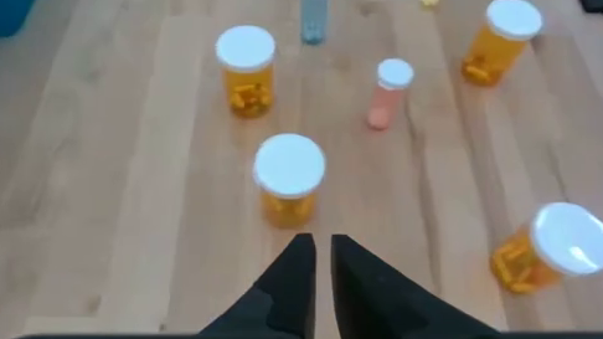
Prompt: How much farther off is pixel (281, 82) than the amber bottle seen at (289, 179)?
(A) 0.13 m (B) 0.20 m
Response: A

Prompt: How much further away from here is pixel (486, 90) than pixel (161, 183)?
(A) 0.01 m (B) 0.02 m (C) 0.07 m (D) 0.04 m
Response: C

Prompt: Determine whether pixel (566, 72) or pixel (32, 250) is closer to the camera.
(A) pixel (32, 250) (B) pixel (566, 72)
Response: A

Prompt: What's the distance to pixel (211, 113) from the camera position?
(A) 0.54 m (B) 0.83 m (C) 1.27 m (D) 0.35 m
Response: D

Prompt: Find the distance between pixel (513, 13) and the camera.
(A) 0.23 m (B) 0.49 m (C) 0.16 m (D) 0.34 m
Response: D

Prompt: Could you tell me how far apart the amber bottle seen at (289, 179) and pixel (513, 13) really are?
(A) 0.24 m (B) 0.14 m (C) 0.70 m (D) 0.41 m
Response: A

